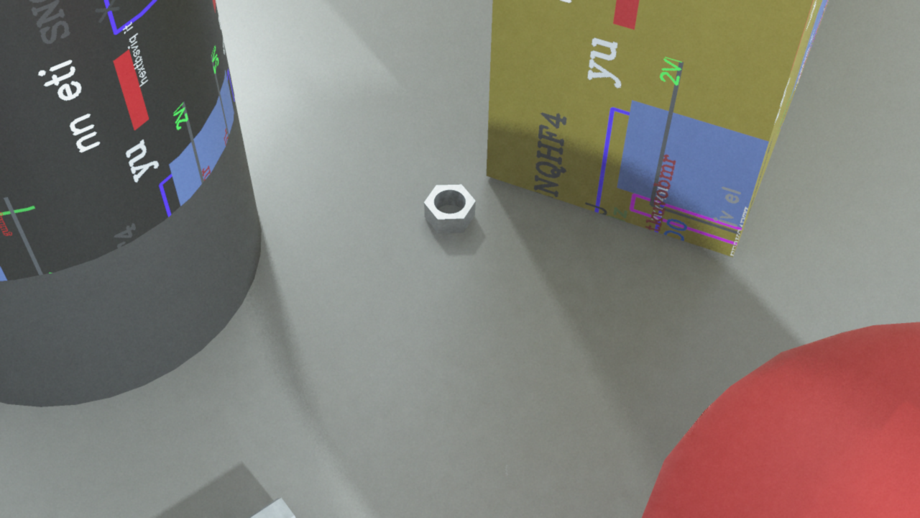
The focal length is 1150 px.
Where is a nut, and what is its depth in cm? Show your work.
Pixel: (449, 198)
Edges: (424, 208), (474, 208)
Size in the image = 474 - 424 = 50 px
Actual size ≈ 1.1 cm
Distance = focal length · actual size / size in the image = 1150 · 1.1 / 50 = 25.3 cm
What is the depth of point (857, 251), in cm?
24.7
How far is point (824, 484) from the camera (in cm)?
13.4
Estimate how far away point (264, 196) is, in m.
0.256
